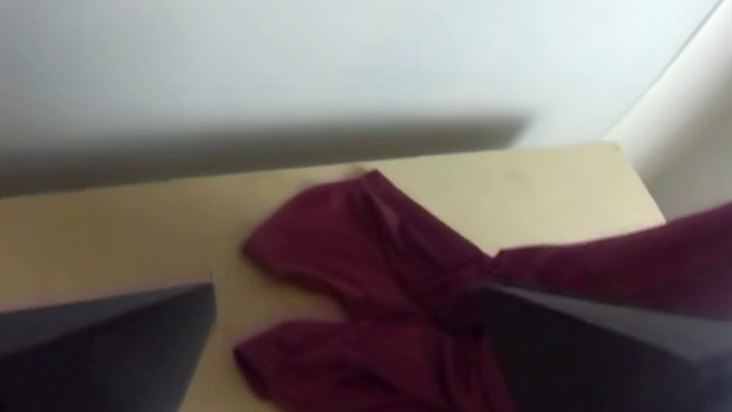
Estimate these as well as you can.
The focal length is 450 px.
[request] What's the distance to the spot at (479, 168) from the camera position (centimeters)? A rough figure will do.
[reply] 53 centimeters
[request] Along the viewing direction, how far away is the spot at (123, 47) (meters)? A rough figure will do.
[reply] 0.35 meters
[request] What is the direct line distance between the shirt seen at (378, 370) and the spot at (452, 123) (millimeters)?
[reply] 451 millimeters
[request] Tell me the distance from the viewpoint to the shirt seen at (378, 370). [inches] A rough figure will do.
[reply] 13 inches
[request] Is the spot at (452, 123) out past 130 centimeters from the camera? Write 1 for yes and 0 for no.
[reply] 0
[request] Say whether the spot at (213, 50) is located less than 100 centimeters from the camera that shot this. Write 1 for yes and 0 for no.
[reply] 1
